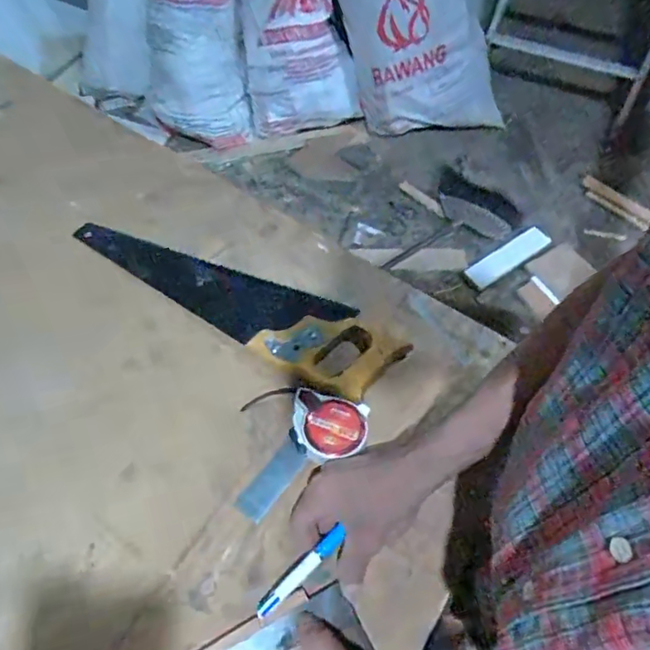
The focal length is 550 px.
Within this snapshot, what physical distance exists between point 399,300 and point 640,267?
37.7 cm

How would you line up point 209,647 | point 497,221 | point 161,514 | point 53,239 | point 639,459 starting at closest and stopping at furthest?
1. point 639,459
2. point 209,647
3. point 161,514
4. point 53,239
5. point 497,221

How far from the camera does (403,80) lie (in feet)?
5.690

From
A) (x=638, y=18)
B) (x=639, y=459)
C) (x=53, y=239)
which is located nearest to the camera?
(x=639, y=459)

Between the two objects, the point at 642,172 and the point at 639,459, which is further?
the point at 642,172

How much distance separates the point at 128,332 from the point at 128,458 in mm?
136

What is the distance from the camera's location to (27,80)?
2.555ft

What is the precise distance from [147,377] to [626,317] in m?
0.461

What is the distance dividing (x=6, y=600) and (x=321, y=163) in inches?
62.80

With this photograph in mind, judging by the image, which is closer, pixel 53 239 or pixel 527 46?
pixel 53 239

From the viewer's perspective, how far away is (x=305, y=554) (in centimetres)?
48.0

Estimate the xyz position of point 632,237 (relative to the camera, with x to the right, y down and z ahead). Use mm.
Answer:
(933, -266, 1683)

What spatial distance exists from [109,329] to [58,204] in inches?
8.41

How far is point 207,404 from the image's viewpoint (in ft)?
1.854

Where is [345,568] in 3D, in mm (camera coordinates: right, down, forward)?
(17, 204, 465)

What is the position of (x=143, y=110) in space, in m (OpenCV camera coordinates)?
(-0.702, -0.827, 2.137)

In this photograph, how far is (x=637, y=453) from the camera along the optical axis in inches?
9.77

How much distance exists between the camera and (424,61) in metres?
1.694

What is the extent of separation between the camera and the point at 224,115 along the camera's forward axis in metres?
1.846

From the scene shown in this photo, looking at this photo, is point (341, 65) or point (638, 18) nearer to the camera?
point (341, 65)

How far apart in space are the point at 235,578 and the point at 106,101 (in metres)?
1.968

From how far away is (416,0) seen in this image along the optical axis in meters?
1.562

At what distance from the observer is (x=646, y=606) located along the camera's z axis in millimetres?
218
